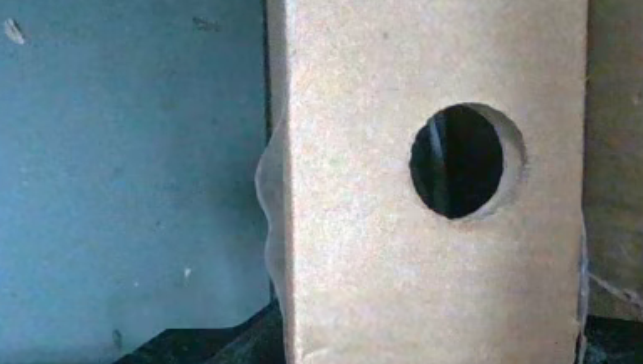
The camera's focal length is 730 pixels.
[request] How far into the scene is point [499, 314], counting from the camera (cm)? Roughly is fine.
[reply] 12
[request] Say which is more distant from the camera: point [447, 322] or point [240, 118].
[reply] point [240, 118]
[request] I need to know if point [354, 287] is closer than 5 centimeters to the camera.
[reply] Nope.
